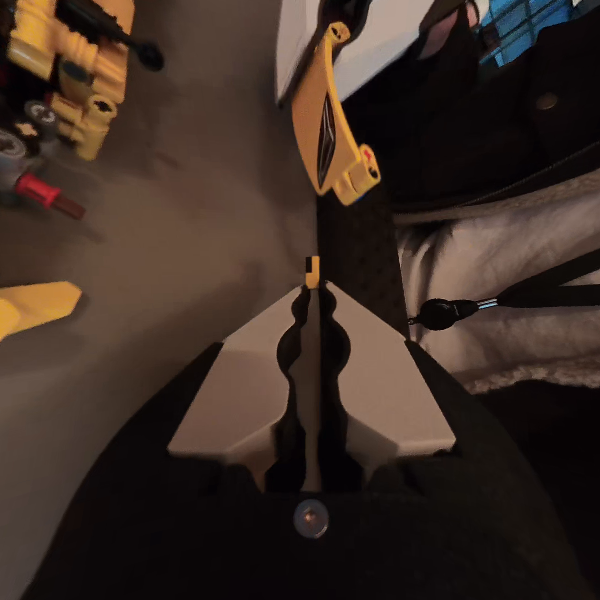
Could you estimate how far the point at (33,161) is from the camera (cm)? Roughly is fine. Spell it out.
=> Nine centimetres.
What's the distance from my viewpoint to the point at (592,366) (cm)? Roughly is fine. Spell it out.
=> Eighteen centimetres.
How far away does the point at (393,330) sit from the point where this was shot (cm)? Roughly is fine. Spell it out.
=> Ten centimetres.
